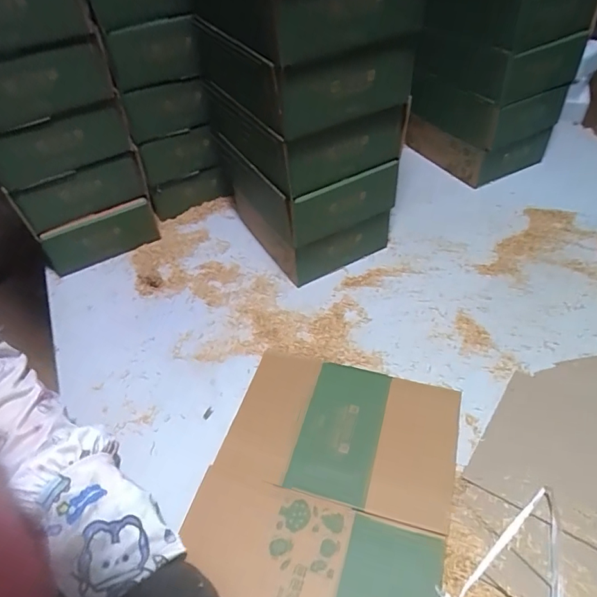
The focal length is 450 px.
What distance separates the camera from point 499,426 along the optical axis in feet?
1.870

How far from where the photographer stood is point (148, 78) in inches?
30.90

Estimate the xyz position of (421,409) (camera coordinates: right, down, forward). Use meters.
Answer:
(0.155, 0.139, 0.571)

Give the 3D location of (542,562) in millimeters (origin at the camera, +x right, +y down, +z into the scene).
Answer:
(245, 265, 455)

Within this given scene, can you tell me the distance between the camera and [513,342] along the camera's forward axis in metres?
0.672

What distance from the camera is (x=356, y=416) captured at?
580 mm

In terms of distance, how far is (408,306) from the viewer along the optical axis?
0.722 m

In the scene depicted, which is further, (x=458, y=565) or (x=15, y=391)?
(x=458, y=565)

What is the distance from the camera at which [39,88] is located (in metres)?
0.653

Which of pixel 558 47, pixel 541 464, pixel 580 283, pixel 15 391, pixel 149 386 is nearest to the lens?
pixel 15 391

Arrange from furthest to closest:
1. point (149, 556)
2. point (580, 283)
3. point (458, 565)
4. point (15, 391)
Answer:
point (580, 283), point (458, 565), point (15, 391), point (149, 556)

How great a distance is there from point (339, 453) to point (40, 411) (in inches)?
13.26

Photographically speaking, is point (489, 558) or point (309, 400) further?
point (309, 400)

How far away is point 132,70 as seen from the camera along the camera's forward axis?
2.547 feet

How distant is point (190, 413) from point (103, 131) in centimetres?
47.3

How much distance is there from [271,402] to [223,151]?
19.04 inches

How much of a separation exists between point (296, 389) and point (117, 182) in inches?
19.27

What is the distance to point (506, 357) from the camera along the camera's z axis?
65.1 cm

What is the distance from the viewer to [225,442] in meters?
0.581

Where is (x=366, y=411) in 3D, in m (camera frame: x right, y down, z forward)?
(0.087, 0.145, 0.581)

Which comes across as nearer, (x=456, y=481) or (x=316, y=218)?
(x=456, y=481)

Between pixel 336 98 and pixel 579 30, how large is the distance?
2.093 feet

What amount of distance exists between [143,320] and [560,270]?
0.717 metres
